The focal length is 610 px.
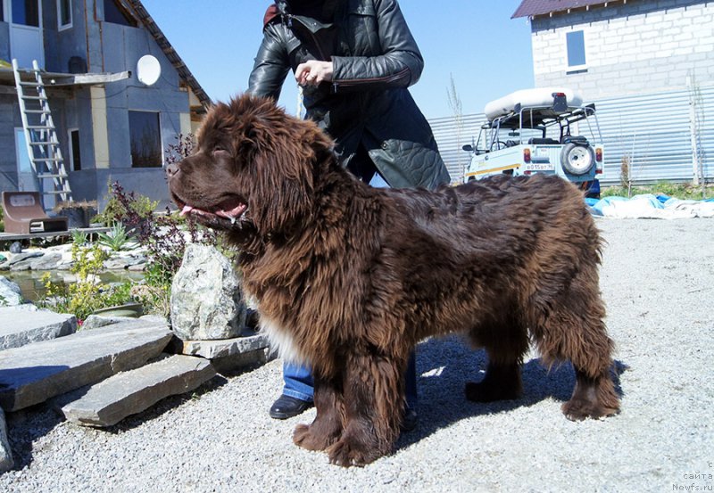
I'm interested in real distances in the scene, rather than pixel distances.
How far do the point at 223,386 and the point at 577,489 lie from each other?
7.98 feet

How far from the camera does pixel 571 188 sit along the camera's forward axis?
3.52 metres

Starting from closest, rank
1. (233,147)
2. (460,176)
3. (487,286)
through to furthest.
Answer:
(233,147), (487,286), (460,176)

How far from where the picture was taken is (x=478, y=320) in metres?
3.33

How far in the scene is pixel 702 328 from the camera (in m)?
4.88

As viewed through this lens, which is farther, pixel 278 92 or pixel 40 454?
pixel 278 92

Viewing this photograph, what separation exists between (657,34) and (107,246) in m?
20.2

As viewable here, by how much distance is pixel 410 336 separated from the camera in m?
3.05

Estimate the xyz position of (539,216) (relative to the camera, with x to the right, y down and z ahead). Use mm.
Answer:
(990, -165, 3322)

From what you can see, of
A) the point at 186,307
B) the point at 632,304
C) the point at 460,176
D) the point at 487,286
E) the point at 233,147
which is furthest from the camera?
the point at 460,176

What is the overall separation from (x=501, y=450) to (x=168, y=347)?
2.43 m

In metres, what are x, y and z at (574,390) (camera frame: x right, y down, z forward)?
(1.29, 0.85, 3.64)

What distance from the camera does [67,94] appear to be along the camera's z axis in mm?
14836

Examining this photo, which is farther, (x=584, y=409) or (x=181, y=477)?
(x=584, y=409)

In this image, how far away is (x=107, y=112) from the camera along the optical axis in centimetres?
1459

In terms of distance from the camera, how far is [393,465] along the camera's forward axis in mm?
2920

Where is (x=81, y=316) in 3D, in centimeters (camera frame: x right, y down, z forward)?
(-237, 60, 527)

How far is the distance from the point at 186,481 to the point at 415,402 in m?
1.39

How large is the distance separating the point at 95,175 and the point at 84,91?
2.01 meters

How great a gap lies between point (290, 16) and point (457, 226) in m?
1.48

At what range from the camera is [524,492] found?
260cm

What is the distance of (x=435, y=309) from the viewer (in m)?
3.09

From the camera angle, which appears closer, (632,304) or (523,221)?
(523,221)
